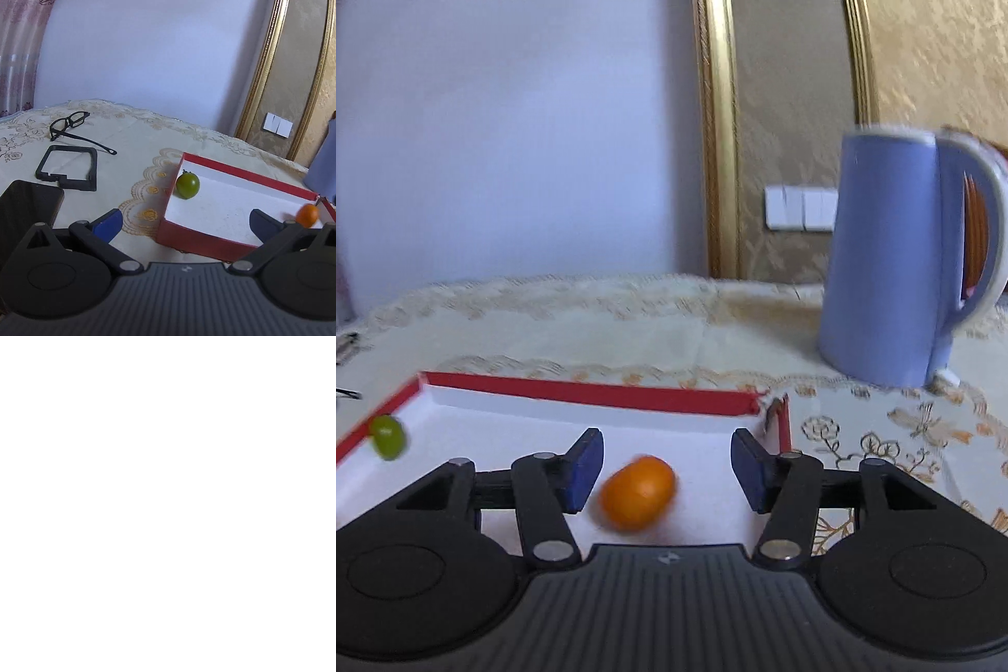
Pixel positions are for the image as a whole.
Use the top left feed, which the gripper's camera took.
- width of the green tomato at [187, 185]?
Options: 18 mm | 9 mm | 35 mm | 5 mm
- 35 mm
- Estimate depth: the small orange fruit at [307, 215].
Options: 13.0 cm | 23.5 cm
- 23.5 cm
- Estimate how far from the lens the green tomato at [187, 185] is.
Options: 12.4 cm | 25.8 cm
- 25.8 cm
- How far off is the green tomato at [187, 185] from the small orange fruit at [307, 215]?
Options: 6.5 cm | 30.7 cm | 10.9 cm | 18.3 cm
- 18.3 cm
